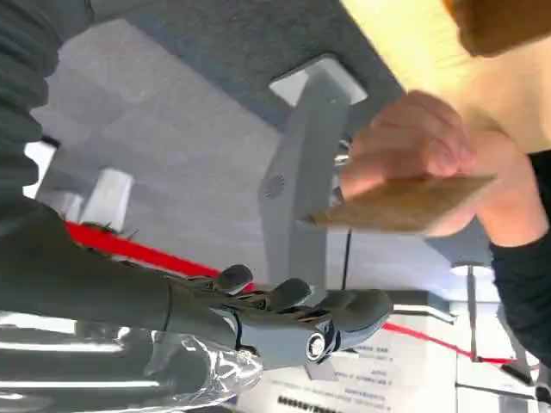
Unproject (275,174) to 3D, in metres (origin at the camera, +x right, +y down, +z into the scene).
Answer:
(0.000, -0.121, 1.400)

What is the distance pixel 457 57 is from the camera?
381 mm

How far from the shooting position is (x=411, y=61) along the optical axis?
39.8cm

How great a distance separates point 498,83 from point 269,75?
1297 millimetres

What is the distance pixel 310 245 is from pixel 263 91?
0.800 m

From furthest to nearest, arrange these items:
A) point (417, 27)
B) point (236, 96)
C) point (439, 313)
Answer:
point (439, 313)
point (236, 96)
point (417, 27)

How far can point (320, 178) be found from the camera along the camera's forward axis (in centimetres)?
139.6

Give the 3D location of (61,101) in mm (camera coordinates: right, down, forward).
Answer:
(-1168, -577, 2054)

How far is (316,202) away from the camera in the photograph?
1359 mm

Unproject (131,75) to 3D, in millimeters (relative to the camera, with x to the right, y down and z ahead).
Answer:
(-672, -614, 1754)

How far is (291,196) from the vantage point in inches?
50.87

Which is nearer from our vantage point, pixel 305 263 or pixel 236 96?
pixel 305 263

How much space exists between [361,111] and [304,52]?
429mm

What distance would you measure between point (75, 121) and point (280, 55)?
1.420 meters

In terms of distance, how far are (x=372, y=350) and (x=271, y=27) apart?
4.689m

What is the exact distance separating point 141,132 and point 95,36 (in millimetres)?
732

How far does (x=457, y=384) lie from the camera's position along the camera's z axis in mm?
4801

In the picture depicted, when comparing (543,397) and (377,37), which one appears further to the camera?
(543,397)

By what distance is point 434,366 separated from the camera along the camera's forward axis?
4654 mm

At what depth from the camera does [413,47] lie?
14.99 inches

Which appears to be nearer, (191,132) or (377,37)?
(377,37)

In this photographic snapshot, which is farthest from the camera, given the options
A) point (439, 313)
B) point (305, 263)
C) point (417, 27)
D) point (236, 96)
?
point (439, 313)

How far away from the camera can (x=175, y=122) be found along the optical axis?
6.830ft
